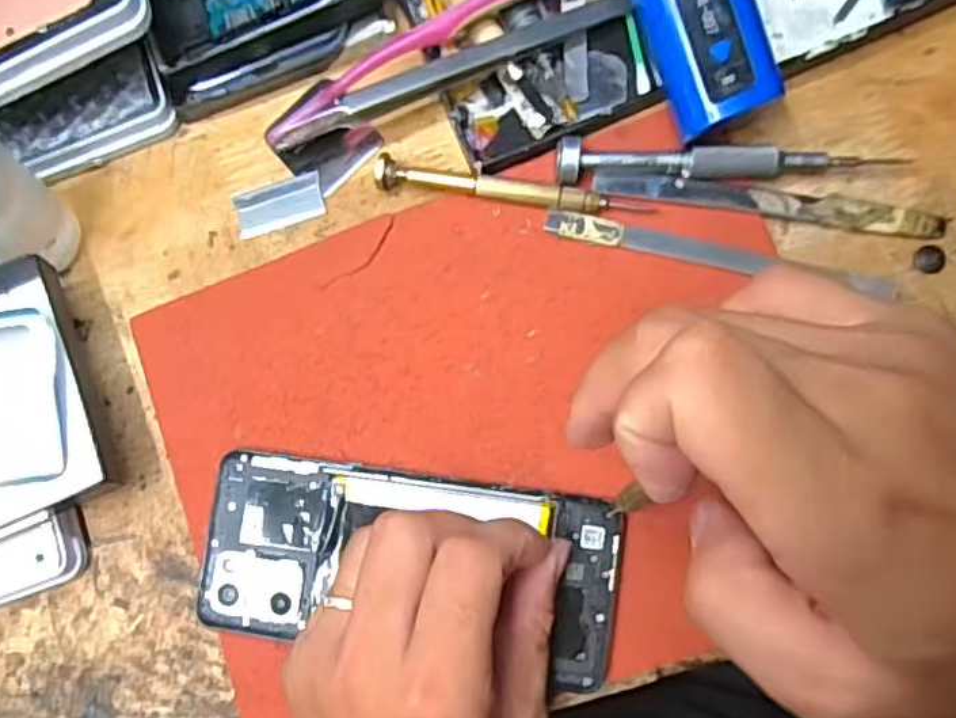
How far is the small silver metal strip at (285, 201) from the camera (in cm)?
33.8
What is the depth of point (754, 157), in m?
0.292
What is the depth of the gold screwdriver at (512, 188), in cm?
31.4
